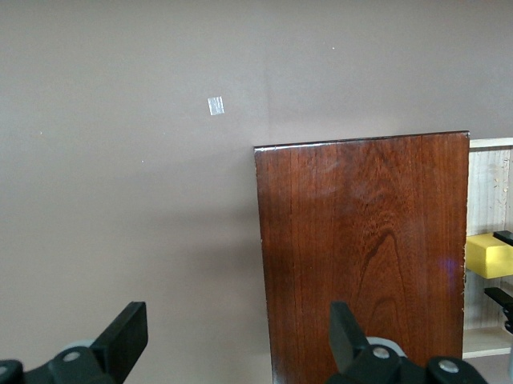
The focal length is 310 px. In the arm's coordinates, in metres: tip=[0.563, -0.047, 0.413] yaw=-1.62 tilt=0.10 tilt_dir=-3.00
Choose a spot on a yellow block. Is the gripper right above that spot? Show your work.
Yellow block: pixel (489, 258)
Going straight down, the gripper lands at: (249, 188)
Offset right in the image ≈ 0.338 m
Offset up in the image ≈ -0.080 m
Image right, in the arm's axes = (cos(yaw), sin(yaw)) = (cos(-1.62), sin(-1.62)) = (-0.049, -0.999)
Image up, in the arm's axes = (-sin(yaw), cos(yaw)) = (0.999, -0.049)
Move = offset right · image right + offset up · image up = 0.338 · (-0.049, -0.999) + (-0.080) · (0.999, -0.049) = (-0.096, -0.334) m
New position = tip + move = (0.563, -0.047) + (-0.096, -0.334) = (0.467, -0.381) m
Length of the move = √((-0.096)² + (-0.334)²) = 0.348 m
Lined up (within 0.02 m)? 0.348 ≥ 0.02, so no
